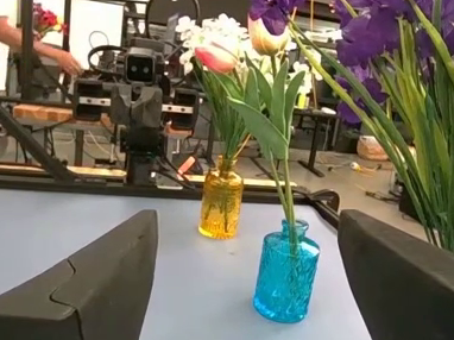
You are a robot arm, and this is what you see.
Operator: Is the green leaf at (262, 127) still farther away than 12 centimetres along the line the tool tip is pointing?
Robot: yes
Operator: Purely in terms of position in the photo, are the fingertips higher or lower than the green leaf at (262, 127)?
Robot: The fingertips are lower in the photo.
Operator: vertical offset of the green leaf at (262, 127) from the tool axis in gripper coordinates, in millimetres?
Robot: The gripper should go 38 millimetres down.
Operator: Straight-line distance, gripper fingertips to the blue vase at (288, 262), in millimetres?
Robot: Something like 322 millimetres.
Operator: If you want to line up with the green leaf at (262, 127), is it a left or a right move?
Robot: For the green leaf at (262, 127), it's right.
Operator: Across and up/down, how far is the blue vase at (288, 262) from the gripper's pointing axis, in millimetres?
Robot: Move 60 millimetres right and 187 millimetres down.
